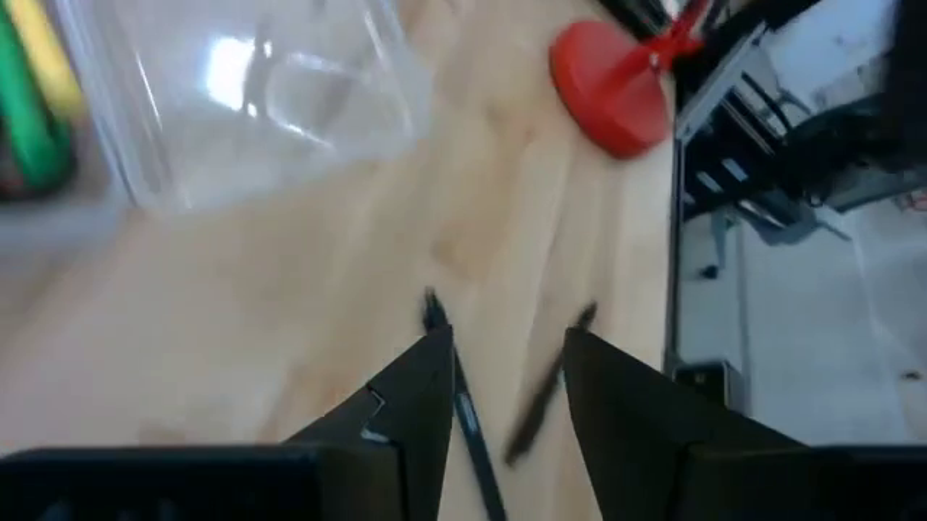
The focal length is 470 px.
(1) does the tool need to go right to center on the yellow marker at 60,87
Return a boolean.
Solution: False
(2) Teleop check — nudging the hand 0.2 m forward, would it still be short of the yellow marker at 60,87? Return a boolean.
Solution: False
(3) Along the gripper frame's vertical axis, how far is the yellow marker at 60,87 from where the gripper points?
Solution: Up: 0.059 m
